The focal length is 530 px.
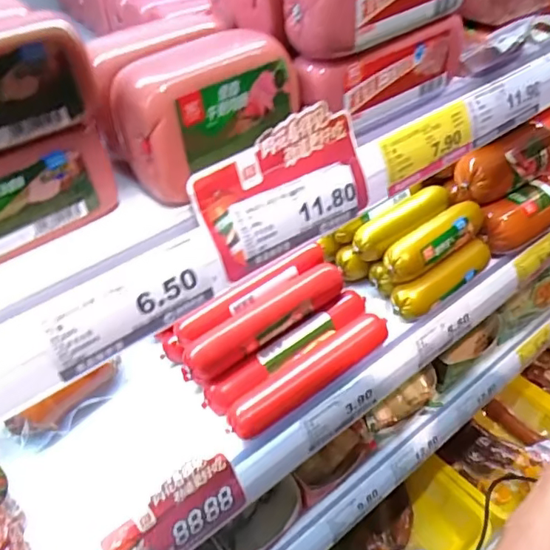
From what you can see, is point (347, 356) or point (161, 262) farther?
point (347, 356)

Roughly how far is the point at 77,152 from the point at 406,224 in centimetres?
39.7

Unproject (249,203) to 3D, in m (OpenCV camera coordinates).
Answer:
(-0.015, -0.041, 0.304)

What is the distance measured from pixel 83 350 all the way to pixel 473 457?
3.291 ft

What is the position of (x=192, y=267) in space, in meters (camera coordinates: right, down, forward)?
(-0.045, -0.004, 0.292)

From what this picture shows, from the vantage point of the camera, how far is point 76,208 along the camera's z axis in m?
0.287

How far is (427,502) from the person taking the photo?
1001mm

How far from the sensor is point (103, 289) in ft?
0.876

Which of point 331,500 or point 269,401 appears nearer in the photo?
point 269,401

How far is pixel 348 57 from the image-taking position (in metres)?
0.308

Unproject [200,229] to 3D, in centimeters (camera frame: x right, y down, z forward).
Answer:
(-4.1, -2.5, 29.3)

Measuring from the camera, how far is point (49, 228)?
0.285 metres

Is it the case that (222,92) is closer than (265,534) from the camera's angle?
Yes

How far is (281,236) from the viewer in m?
0.316

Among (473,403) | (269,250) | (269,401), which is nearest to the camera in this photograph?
(269,250)

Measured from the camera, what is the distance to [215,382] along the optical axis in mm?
483

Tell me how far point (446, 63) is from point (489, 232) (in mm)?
276

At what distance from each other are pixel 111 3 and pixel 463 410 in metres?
0.701

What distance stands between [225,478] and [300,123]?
30.0cm

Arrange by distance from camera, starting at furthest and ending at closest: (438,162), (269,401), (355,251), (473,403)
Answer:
1. (473,403)
2. (355,251)
3. (269,401)
4. (438,162)

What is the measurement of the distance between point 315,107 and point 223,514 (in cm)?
33.8

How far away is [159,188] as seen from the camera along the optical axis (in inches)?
11.73

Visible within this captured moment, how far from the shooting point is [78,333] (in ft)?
0.857
